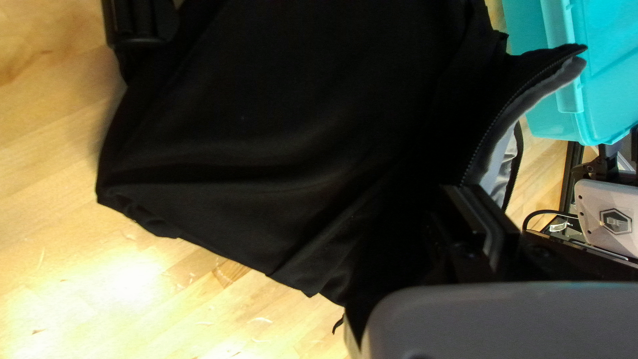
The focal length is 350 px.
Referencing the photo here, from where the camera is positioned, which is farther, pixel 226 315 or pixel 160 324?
pixel 226 315

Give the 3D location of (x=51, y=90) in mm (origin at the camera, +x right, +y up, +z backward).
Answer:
(-163, 59, -215)

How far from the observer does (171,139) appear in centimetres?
21.5

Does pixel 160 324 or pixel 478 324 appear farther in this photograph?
pixel 160 324

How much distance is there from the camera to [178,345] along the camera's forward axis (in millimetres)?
336

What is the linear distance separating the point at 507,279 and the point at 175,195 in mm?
187

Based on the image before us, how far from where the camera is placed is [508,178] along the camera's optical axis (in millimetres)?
423

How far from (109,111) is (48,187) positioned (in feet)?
0.208

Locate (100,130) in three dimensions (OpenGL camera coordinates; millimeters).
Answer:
(-146, 39, -237)

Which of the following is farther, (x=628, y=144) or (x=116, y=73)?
(x=628, y=144)

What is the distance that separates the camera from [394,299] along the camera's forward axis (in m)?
0.080

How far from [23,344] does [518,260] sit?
32.9 cm

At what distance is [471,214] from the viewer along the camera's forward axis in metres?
0.130

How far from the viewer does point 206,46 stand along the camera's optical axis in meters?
0.216

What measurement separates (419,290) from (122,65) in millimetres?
232

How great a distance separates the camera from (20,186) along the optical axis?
0.223 metres

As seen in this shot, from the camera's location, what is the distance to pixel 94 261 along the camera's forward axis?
0.868 ft

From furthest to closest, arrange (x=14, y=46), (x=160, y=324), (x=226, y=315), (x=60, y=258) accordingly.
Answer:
(x=226, y=315) → (x=160, y=324) → (x=60, y=258) → (x=14, y=46)

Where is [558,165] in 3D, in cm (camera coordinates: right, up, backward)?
(46.1, 4.1, -66.7)

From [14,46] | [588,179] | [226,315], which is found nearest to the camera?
[14,46]

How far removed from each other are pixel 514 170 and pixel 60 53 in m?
0.456

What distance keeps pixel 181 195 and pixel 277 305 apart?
0.714ft

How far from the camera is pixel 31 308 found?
25.2cm
